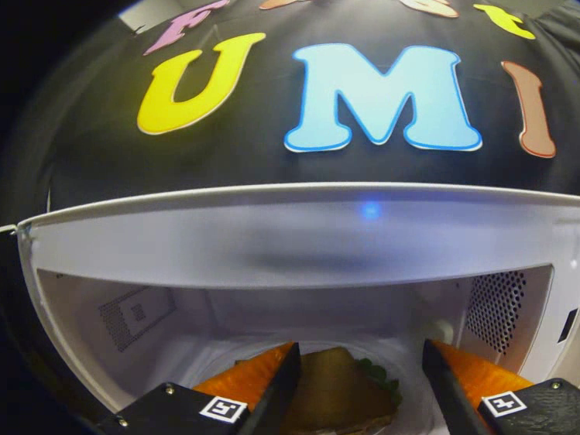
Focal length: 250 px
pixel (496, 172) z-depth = 14 in
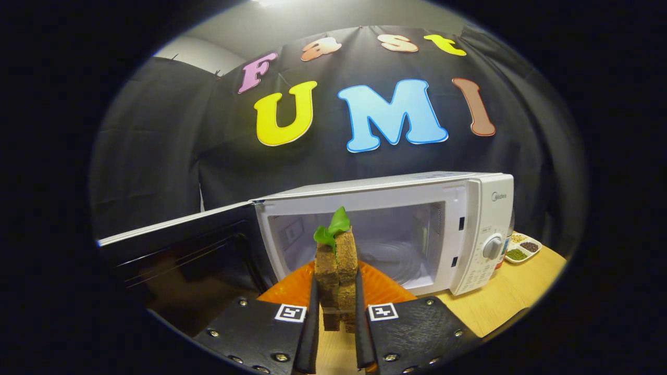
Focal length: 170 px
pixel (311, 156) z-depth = 23 in
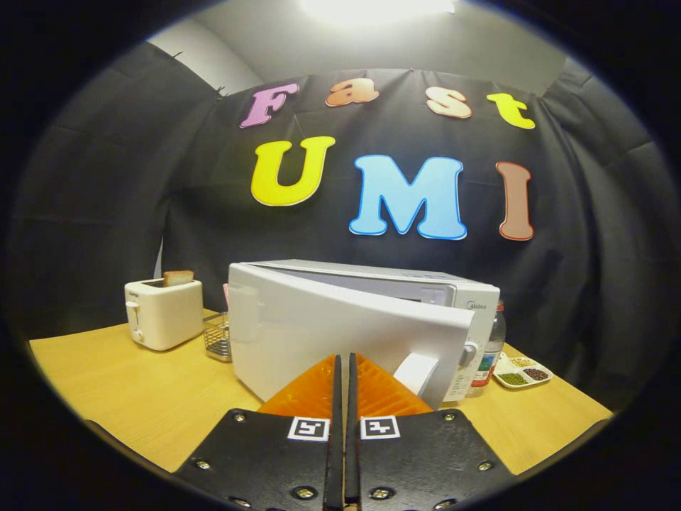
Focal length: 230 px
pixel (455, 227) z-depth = 24 in
